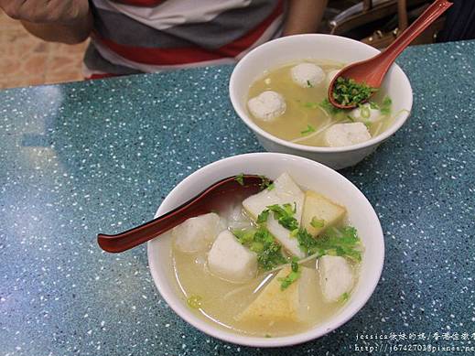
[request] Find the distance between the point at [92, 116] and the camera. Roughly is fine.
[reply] 68 centimetres
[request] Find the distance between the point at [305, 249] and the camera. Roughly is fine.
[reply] 52 centimetres
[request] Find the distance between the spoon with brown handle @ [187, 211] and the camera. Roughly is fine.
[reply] 53 centimetres
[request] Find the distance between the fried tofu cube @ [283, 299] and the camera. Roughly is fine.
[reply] 49 centimetres
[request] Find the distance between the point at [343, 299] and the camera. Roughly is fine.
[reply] 50 centimetres
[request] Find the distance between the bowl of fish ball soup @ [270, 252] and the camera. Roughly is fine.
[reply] 52 centimetres
